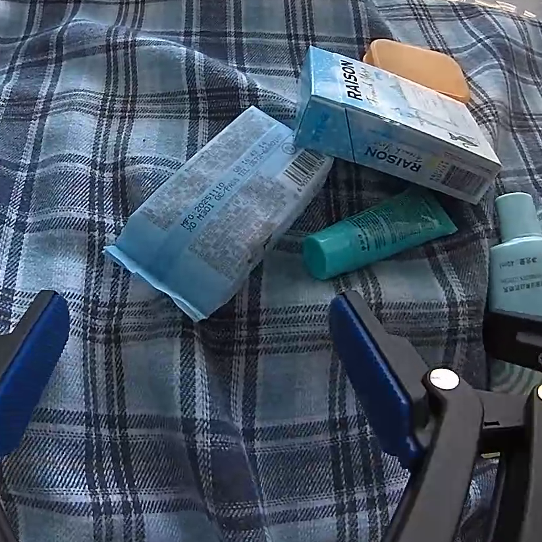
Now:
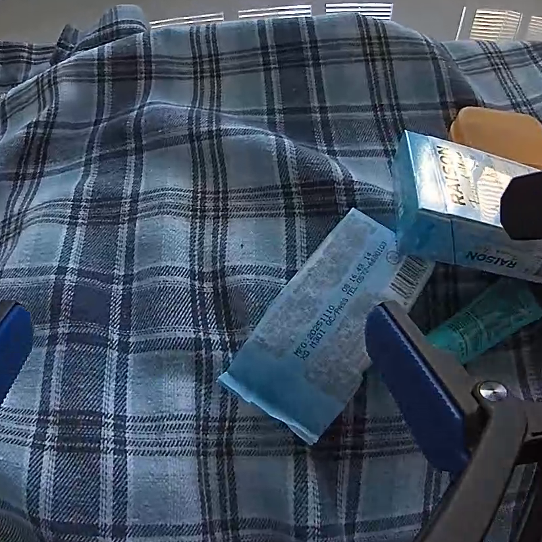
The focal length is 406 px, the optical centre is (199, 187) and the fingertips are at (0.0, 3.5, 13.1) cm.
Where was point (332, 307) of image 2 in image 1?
[222, 184]
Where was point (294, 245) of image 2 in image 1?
[195, 144]
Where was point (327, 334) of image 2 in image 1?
[215, 208]
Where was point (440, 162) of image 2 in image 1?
[341, 70]
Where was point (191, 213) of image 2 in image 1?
[100, 112]
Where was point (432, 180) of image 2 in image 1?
[330, 80]
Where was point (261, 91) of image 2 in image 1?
[182, 16]
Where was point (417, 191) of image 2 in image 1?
[313, 84]
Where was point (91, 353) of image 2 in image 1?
out of view
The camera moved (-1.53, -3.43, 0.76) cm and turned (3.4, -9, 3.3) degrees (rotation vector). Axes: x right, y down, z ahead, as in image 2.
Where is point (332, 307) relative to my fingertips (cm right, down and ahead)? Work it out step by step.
Same point in image 1: (222, 184)
Lens distortion: significant, but it mostly cancels in the depth
Without the rotation = (222, 184) rotated by (-3.4, 9, -3.3) degrees = (288, 205)
Shift in y = 205 - 307 = -102 px
Pixels from centre = 205 - 187 = 18 px
Depth = (focal length * move down - pixels from centre * move ahead) / shift = (406 * (-3.43) - 18 * 0.76) / (-102) = (-1392.58 - 13.68) / (-102) = -1406.26 / (-102) = 13.8 cm
Right of the camera: about 4.9 cm
Down from the camera: about 4.4 cm
Offset = (right, down, depth) - fingertips = (4.9, 4.4, 13.8) - (0.0, 3.5, 13.1) = (4.9, 0.9, 0.7) cm
Between the fingers? maybe
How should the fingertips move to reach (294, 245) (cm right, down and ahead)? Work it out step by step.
Same point in image 1: (195, 144)
Lens distortion: small
Without the rotation = (195, 144) rotated by (-3.4, 9, -3.3) degrees = (257, 166)
Shift in y = 166 - 245 = -79 px
Pixels from centre = 166 - 187 = -21 px
Depth = (focal length * move down - pixels from centre * move ahead) / shift = (406 * (-3.43) - (-21) * 0.76) / (-79) = (-1392.58 - (-15.96)) / (-79) = -1376.62 / (-79) = 17.4 cm
Right of the camera: about 4.2 cm
Down from the camera: about 2.5 cm
Offset = (right, down, depth) - fingertips = (4.2, 2.5, 17.4) - (0.0, 3.5, 13.1) = (4.2, -1.0, 4.3) cm
Between the fingers? no
